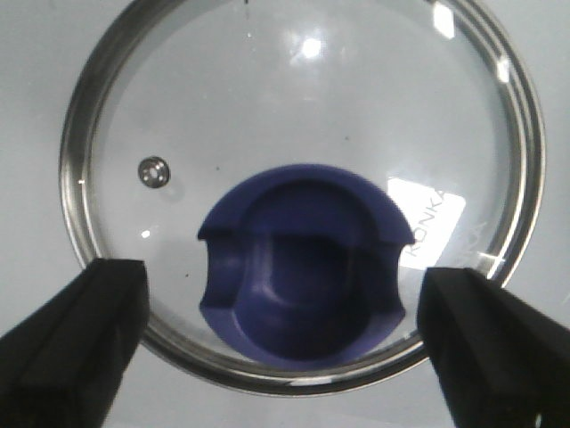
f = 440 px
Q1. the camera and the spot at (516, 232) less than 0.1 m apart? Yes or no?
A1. No.

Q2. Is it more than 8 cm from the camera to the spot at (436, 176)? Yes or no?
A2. Yes.

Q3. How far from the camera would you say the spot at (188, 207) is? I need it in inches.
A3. The spot at (188, 207) sits about 6.7 in away.

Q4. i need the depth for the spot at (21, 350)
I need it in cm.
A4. That's 7.3 cm.

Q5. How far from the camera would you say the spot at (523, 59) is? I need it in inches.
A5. 6.0 in, roughly.

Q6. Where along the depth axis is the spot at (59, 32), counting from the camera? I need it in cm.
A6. The camera is 14.8 cm from the spot at (59, 32).

